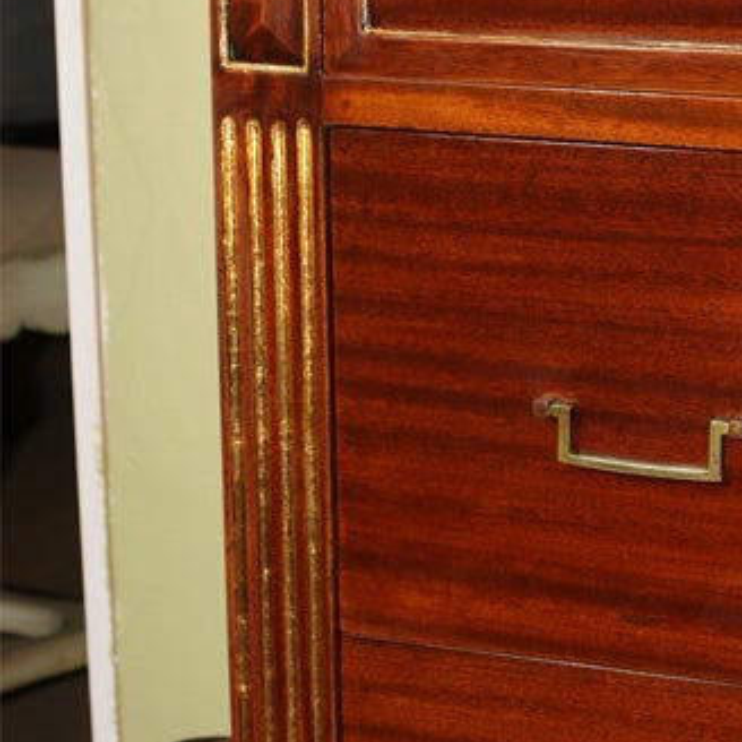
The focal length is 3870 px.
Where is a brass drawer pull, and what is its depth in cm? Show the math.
Position in the image: (643, 464)
Endpoints: (535, 415), (722, 458)
Size in the image = √((722 − 535)² + (458 − 415)²) = 192 px
Physical size ≈ 10.2 cm
Depth = focal length × physical size ÷ size in the image = 3870 × 10.2 ÷ 192 = 205.6 cm
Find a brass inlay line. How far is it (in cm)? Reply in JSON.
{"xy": [265, 596], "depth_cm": 216.5}
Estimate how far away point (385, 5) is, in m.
2.067
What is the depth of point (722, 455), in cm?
204.2
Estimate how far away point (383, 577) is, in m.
2.134
